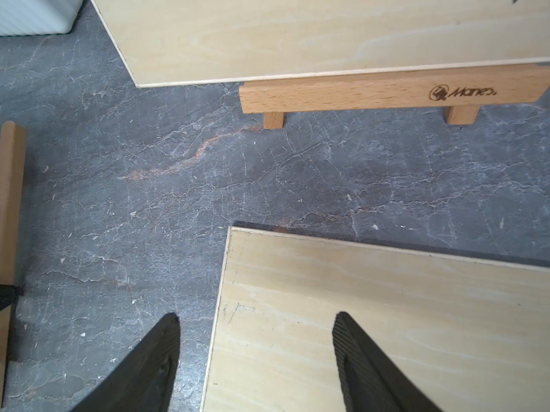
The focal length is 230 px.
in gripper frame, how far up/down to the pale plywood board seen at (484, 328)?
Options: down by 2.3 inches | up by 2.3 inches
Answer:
down by 2.3 inches
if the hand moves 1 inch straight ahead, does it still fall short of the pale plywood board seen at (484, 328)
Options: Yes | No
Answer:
Yes
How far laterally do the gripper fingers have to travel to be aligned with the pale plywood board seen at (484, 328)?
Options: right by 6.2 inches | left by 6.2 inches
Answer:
right by 6.2 inches
